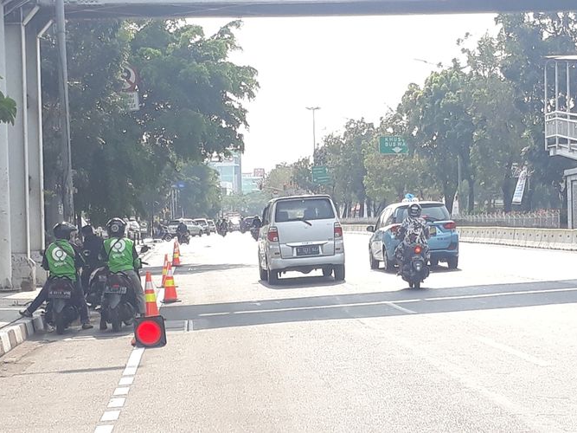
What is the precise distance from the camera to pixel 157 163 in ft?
122

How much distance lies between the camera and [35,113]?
23.9 metres

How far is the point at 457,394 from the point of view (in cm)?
857

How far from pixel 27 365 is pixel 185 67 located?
26.1 metres

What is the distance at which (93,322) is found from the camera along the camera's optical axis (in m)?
16.7

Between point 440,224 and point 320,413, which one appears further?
point 440,224

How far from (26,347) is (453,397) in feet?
25.0

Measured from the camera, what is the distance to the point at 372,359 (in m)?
10.8

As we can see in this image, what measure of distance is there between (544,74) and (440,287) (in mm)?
37346

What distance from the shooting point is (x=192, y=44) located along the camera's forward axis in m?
38.8

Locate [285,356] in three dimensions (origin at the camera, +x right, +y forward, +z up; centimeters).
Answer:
(-3, 1138, -165)

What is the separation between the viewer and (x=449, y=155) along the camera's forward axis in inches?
2934

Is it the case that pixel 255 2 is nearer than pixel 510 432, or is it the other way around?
pixel 510 432

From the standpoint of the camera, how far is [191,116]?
36053mm

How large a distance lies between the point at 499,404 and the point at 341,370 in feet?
7.95

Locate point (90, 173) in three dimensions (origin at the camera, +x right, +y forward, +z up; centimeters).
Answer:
(-656, 3191, 142)

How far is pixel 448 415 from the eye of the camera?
25.3ft

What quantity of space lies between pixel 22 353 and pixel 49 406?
4555mm

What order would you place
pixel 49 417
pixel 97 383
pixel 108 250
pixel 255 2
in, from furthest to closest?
1. pixel 255 2
2. pixel 108 250
3. pixel 97 383
4. pixel 49 417

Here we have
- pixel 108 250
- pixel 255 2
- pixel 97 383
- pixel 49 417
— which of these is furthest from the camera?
pixel 255 2

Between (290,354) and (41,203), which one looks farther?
(41,203)

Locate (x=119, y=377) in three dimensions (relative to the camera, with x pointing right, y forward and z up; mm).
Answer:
(-1831, 10463, -1742)

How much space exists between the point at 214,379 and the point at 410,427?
10.2 ft
